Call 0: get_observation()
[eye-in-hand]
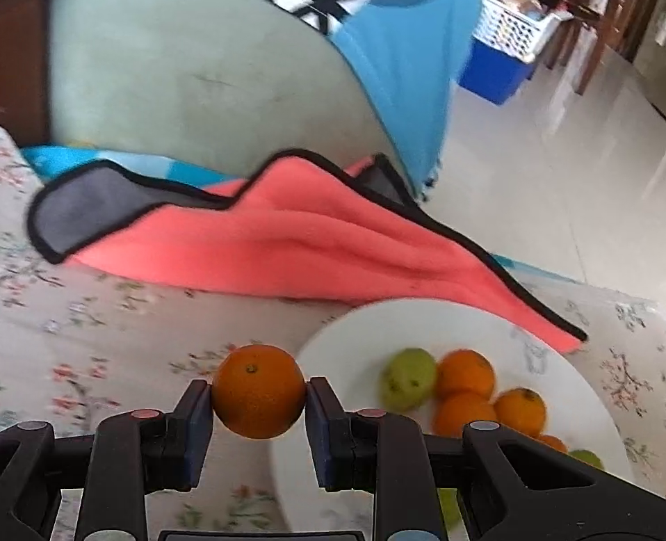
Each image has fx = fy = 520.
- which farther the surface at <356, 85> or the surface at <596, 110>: surface at <596, 110>
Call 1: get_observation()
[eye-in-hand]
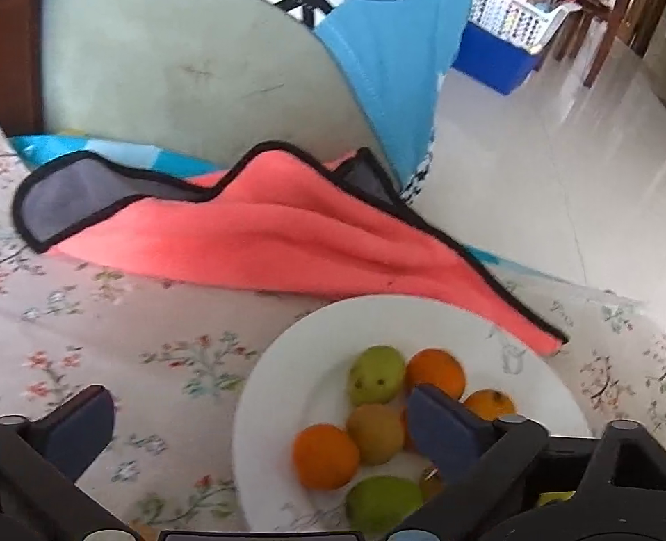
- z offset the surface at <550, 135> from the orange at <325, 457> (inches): 51
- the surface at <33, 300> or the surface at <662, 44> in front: surface at <33, 300>
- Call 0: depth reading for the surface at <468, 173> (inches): 48
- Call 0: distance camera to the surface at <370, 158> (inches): 14
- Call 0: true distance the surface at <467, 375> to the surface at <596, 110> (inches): 91
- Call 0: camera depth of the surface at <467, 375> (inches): 10
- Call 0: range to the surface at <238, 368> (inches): 5
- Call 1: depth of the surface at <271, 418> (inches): 9
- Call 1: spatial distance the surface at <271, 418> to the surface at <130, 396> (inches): 3
